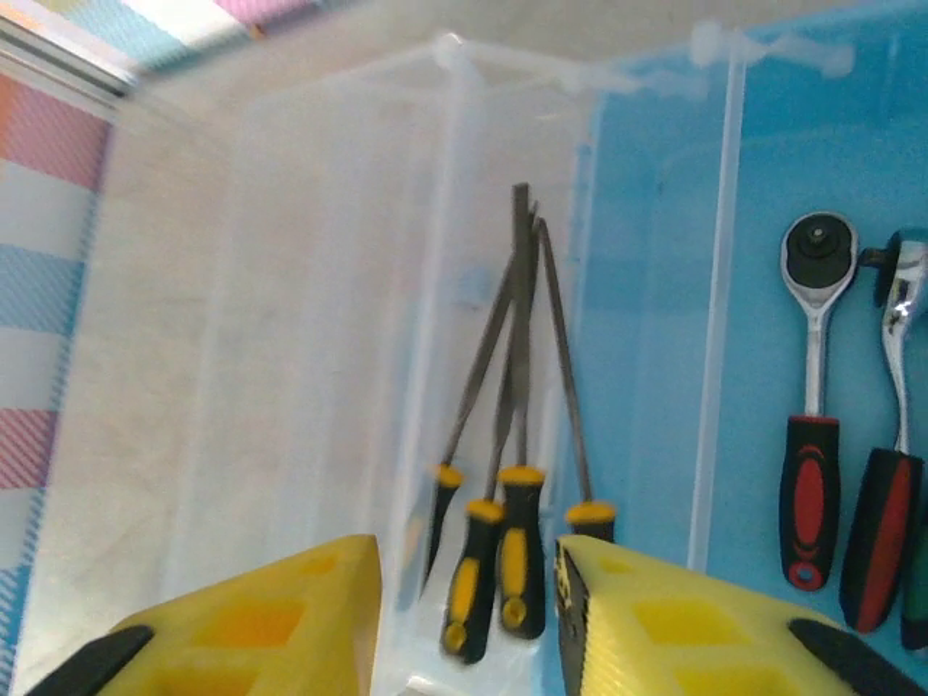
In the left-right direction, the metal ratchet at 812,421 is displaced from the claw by 13.5 cm to the right.
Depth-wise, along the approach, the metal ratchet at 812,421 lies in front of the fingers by 11.7 cm.
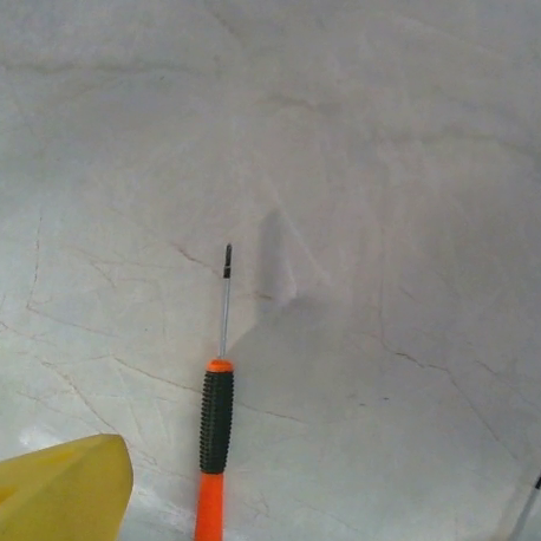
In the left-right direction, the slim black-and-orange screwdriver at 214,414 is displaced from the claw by 5.2 cm to the left.
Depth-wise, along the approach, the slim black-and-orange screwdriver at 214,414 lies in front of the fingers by 8.0 cm.
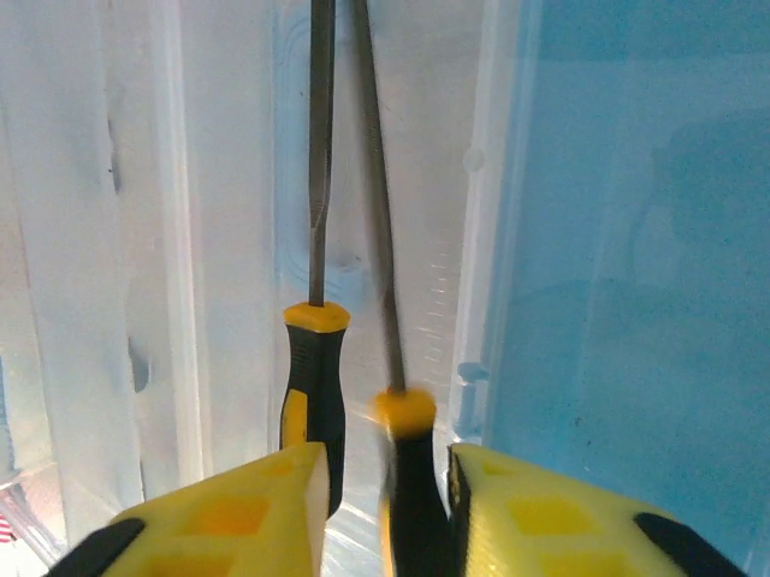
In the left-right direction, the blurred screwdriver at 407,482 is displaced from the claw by 0.4 cm to the right.
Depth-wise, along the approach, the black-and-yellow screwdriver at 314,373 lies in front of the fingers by 3.1 cm.
